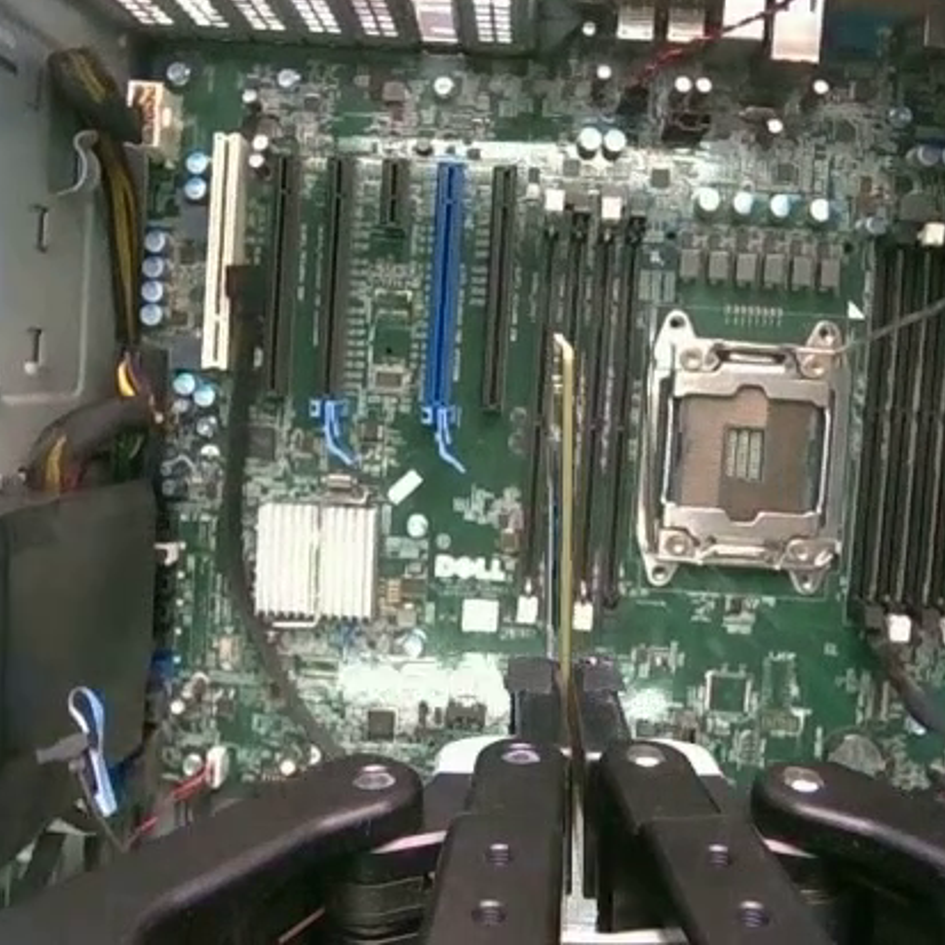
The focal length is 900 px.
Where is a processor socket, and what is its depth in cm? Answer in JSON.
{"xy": [744, 417], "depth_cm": 34.1}
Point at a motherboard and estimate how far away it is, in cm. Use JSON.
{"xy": [623, 362], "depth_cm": 34.2}
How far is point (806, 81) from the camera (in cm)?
33.0
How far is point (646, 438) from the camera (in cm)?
34.2
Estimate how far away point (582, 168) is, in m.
0.342
